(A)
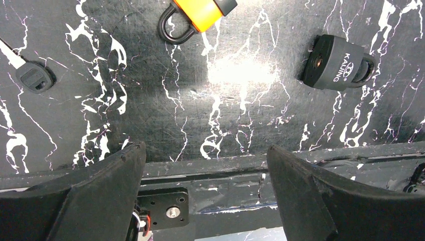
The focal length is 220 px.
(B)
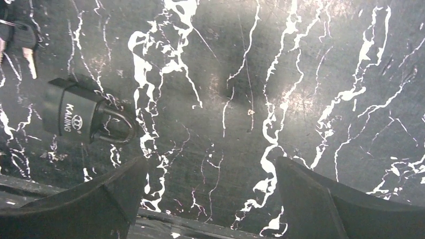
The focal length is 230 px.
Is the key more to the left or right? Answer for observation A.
Left.
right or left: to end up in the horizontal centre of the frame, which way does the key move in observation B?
Right.
